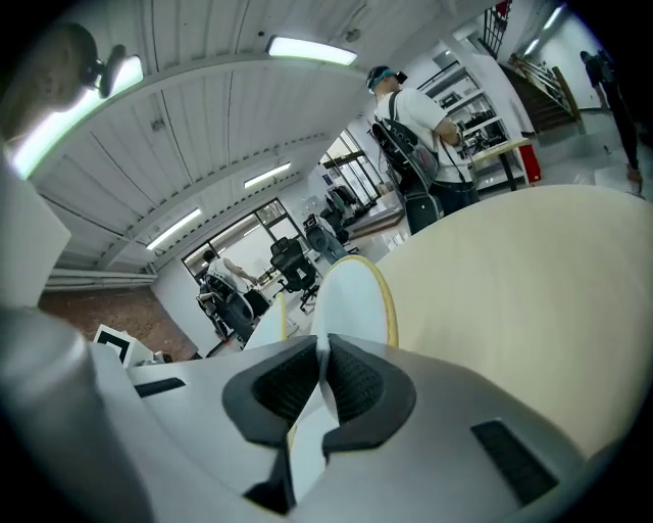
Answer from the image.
pixel (x=208, y=206) further than 200 centimetres from cam yep
pixel (x=220, y=128) further than 60 centimetres from cam yep
pixel (x=191, y=344) further than 200 centimetres from cam yep
pixel (x=377, y=256) further than 400 centimetres from cam nope
pixel (x=283, y=276) further than 400 centimetres from cam nope
pixel (x=200, y=197) further than 110 centimetres from cam yep
Would you say pixel (x=230, y=165) sits under 200 centimetres away from the camera? nope
